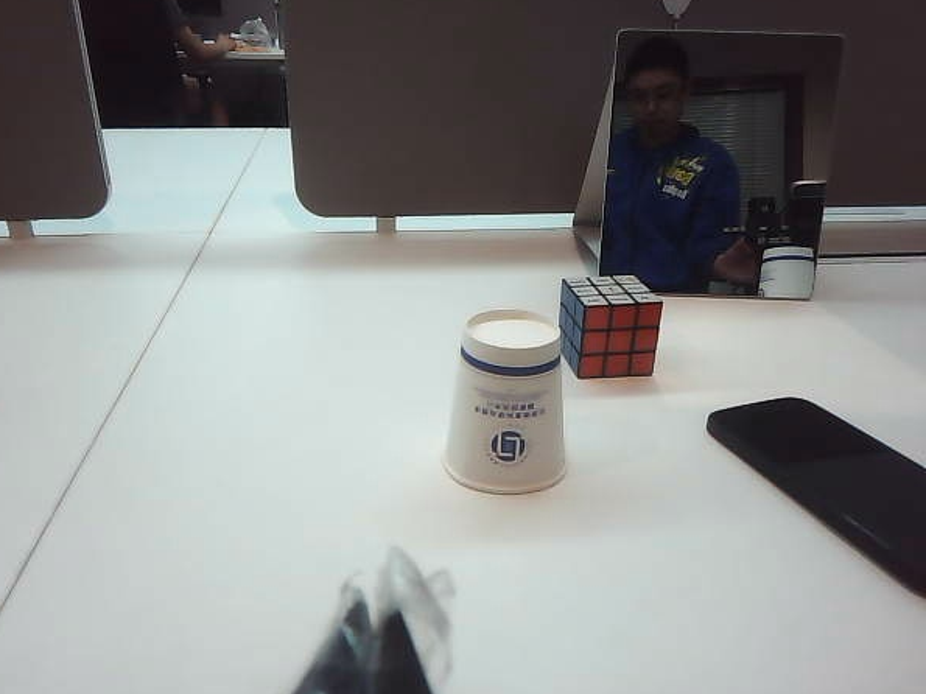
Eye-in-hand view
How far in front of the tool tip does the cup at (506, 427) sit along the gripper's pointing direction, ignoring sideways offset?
24 cm
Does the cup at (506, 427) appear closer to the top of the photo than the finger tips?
Yes
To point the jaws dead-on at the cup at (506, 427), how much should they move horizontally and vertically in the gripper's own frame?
Right: 4 cm, then down: 14 cm
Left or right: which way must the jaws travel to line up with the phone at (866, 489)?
Right
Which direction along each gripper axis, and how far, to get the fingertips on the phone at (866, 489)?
Right: 23 cm, then down: 17 cm, then forward: 23 cm
